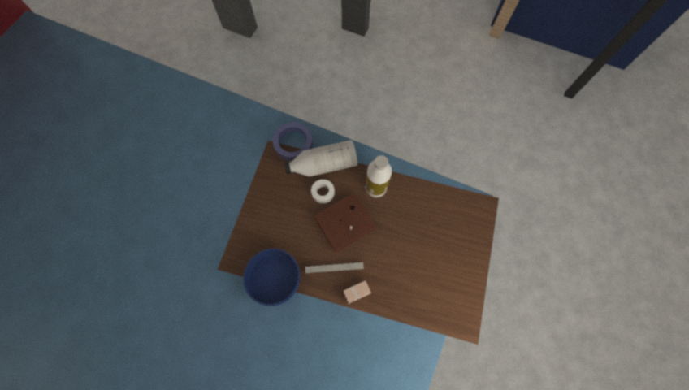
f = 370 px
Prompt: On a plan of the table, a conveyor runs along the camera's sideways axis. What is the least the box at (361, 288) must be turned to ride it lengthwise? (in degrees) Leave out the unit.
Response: 24

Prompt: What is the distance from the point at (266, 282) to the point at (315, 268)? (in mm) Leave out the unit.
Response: 119

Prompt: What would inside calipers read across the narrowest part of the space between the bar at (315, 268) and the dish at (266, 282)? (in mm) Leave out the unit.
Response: 13

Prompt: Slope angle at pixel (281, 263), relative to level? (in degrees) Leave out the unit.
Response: 0

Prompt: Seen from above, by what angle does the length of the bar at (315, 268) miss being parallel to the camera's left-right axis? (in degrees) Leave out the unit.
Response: 4

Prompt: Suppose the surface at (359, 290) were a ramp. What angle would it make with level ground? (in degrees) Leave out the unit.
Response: 0

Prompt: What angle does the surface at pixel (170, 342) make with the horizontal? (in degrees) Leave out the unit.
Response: 0

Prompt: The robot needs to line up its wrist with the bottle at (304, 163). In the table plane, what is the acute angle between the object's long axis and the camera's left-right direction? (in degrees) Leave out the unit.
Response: 14

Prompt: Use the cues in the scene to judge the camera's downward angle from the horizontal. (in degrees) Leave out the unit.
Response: 70

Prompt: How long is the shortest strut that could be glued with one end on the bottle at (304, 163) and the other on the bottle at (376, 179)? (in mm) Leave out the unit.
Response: 42

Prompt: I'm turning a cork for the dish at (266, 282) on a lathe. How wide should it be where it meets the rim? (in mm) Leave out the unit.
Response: 122

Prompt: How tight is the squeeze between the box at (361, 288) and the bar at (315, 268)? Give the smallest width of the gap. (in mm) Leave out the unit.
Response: 30

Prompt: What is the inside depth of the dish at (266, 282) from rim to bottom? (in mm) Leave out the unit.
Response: 31

